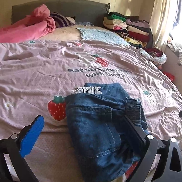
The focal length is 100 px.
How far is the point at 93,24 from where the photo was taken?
5.532 feet

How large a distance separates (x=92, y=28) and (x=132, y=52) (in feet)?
3.32

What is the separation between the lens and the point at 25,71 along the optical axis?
0.930ft

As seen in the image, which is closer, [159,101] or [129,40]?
[159,101]

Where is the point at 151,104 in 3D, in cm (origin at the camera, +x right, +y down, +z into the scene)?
(21.6, 4.7, 29.0)

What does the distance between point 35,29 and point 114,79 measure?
0.80m

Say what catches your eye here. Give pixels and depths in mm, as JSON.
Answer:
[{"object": "pink blanket", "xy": [29, 28], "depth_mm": 554}, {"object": "pink strawberry bedspread", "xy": [36, 81], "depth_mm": 269}, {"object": "blue denim pants", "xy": [98, 127], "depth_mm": 166}]

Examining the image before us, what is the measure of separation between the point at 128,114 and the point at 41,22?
1101 millimetres

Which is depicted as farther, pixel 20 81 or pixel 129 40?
pixel 129 40

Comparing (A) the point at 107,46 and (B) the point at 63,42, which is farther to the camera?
(A) the point at 107,46

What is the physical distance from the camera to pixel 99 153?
13.2cm

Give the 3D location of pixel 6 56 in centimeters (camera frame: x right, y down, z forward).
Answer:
(-41.8, -17.3, 31.4)

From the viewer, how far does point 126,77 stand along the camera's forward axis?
0.39 m

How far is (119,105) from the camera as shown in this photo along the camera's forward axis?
20.2 cm

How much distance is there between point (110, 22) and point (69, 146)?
199.0 centimetres

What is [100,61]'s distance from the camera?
43.5 cm

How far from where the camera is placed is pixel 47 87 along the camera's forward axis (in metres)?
0.26

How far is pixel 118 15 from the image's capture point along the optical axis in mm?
1357
